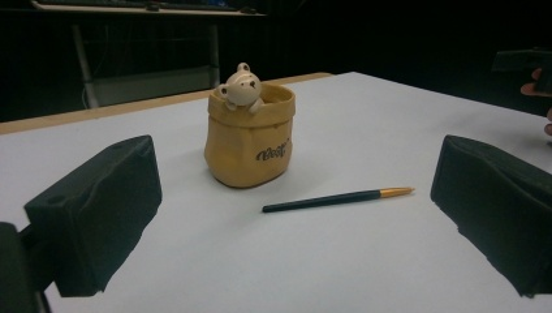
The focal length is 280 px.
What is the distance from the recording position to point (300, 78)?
0.716 metres

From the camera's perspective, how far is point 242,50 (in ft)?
8.085

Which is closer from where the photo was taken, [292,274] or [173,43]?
[292,274]

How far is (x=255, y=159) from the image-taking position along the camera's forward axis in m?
0.246

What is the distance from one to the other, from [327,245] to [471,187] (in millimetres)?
143

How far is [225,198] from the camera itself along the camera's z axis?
24.3 centimetres

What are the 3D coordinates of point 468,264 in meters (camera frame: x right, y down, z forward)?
(0.135, 0.075, 0.197)

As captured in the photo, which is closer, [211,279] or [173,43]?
[211,279]

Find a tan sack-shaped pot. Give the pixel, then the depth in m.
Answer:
[250,142], 0.237 m

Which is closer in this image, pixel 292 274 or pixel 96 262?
pixel 96 262

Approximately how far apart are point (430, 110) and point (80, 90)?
6.152ft

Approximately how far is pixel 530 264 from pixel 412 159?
291 millimetres

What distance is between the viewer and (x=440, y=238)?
21.9cm

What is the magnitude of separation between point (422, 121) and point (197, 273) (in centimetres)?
41.5

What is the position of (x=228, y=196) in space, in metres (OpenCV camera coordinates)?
(-0.042, 0.035, 0.247)

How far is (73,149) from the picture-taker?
29.7cm

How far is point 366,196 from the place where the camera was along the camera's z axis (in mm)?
254

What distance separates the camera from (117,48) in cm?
172.4
